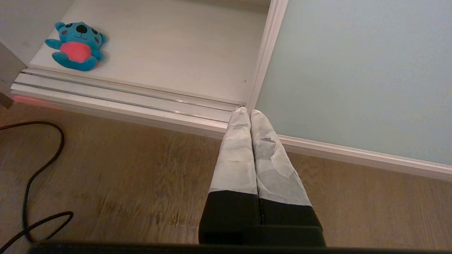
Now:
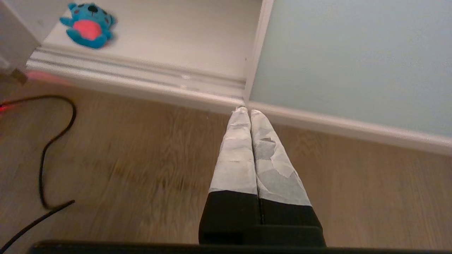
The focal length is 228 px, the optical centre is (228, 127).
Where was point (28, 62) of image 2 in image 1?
[13, 87]
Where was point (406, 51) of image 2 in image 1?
[423, 88]
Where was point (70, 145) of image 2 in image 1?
[58, 177]
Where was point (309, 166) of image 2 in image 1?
[313, 196]
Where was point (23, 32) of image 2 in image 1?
[6, 55]
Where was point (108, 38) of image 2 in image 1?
[98, 59]
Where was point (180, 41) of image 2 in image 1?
[175, 62]
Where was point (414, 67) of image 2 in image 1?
[430, 103]
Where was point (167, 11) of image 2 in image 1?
[162, 29]
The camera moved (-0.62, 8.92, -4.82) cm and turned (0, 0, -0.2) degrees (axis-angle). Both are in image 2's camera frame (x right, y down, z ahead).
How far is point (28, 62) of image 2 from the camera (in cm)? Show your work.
Same point in image 1: (13, 87)
Lens distortion: too large to triangulate
Estimated depth ≈ 76.9 cm
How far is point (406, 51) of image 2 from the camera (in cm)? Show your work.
Same point in image 1: (423, 88)
Lens distortion: small
Without the rotation = (423, 88) rotated by (0, 0, 0.2) degrees = (423, 89)
Shift in y = 89 − 51 = 38 px
Pixels from centre = 89 − 127 = -38 px
Depth = (focal length × move down − pixels from centre × move ahead) / shift = (228 × 8.92 − (-38) × (-4.82)) / 38 = (2033.76 − 183.16) / 38 = 1850.6 / 38 = 48.7 cm
